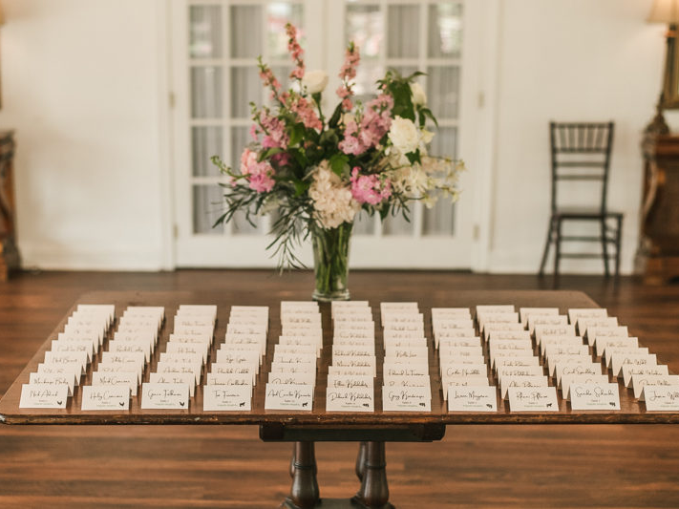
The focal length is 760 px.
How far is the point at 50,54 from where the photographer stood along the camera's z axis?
16.3 feet

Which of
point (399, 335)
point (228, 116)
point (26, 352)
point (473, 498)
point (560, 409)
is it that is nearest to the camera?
point (560, 409)

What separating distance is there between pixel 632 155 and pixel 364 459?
3699 millimetres

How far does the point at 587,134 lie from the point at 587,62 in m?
0.46

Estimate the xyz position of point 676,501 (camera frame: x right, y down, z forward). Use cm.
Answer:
(101, 74, 225)

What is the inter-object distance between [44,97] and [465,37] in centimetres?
277

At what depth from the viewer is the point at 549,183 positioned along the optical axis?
16.4 ft

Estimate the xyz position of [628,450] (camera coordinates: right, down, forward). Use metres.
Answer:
(1.00, 0.67, 2.59)

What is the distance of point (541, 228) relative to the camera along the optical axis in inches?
200

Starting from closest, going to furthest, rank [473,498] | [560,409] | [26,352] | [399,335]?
[560,409] → [399,335] → [473,498] → [26,352]

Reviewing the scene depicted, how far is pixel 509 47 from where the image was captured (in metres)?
4.87

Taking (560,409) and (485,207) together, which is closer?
(560,409)

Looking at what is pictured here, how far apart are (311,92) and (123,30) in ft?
11.3

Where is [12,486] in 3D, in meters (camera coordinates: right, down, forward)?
(-0.99, 0.70, 2.33)

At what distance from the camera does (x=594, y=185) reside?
4980 mm

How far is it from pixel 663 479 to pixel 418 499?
0.79 meters

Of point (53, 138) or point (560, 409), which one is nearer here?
point (560, 409)

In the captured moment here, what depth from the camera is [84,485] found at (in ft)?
7.70

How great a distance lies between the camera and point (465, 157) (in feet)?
16.4

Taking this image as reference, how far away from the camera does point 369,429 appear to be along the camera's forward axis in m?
1.49

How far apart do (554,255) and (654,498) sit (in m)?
2.94

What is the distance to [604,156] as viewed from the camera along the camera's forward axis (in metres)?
4.95

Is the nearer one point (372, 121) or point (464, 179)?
point (372, 121)
